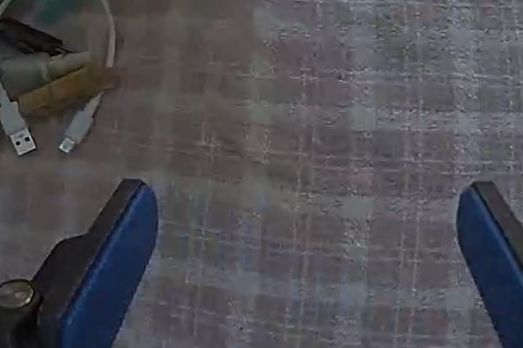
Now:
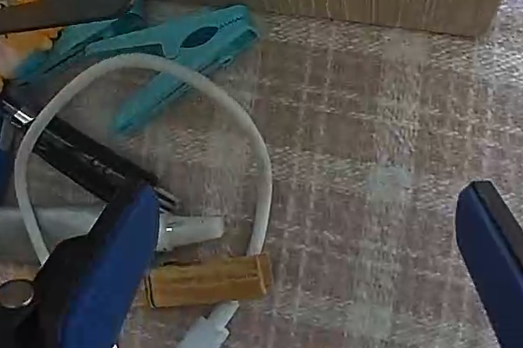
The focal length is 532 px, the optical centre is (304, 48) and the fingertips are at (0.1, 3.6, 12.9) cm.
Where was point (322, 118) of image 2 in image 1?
out of view
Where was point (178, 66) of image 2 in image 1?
out of view
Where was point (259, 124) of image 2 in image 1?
[110, 4]
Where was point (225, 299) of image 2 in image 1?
[93, 94]
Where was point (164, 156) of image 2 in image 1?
[66, 28]
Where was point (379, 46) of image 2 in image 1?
out of view
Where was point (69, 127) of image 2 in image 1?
[17, 20]
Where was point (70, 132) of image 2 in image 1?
[17, 21]
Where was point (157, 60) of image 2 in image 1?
out of view
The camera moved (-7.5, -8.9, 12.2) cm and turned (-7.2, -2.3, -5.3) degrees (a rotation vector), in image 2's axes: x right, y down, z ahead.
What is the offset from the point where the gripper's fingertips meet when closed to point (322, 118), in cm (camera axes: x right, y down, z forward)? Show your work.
In image 1: out of view, so can't triangulate
Depth by eye: about 14.9 cm
Right of the camera = (x - centre x) * depth / focal length = (322 - 304) * 14.9 / 532 = 0.5 cm
Down from the camera = (y - centre y) * depth / focal length = (118 - 48) * 14.9 / 532 = 2.0 cm
From the fingertips = (right, down, depth) - fingertips = (0.5, 2.0, 14.9) - (0.1, 3.6, 12.9) = (0.4, -1.6, 2.0) cm
Is that point where the fingertips would close? no
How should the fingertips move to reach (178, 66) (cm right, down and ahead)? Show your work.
In image 1: out of view, so can't triangulate
Depth by eye: about 14.7 cm
Right of the camera = (x - centre x) * depth / focal length = (178 - 304) * 14.7 / 532 = -3.5 cm
Down from the camera = (y - centre y) * depth / focal length = (66 - 48) * 14.7 / 532 = 0.5 cm
From the fingertips = (right, down, depth) - fingertips = (-3.5, 0.5, 14.7) - (0.1, 3.6, 12.9) = (-3.6, -3.1, 1.8) cm
Is that point where the fingertips would close? no
